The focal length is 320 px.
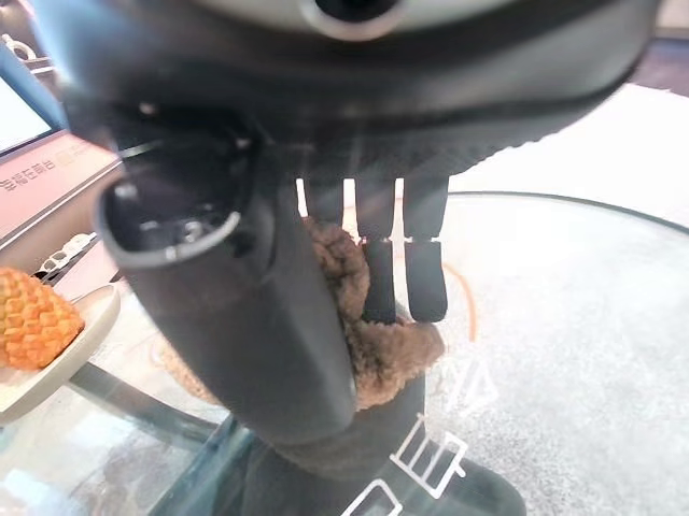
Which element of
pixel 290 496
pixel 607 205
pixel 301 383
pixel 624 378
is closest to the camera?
pixel 301 383

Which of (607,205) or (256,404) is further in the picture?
(607,205)

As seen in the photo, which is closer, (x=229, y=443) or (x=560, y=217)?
(x=229, y=443)

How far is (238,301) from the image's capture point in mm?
62

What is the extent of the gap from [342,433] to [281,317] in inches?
3.29

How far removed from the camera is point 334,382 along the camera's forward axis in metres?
0.083

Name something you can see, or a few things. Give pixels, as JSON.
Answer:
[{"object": "cloth", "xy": [378, 343]}]

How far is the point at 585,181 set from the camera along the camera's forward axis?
2.167 feet

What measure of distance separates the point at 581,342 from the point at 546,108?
50.5 cm

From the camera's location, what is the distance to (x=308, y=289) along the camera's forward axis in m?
0.072

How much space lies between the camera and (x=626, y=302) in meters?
0.449

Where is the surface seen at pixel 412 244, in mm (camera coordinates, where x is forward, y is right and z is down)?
(115, 25, -9)

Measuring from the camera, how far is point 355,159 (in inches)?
2.62

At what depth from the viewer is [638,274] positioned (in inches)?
18.38

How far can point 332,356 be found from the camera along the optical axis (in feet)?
0.268

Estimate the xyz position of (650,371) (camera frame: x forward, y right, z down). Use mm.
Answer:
(378, 362, 120)

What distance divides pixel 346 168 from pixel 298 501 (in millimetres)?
178

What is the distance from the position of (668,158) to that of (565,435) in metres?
0.561
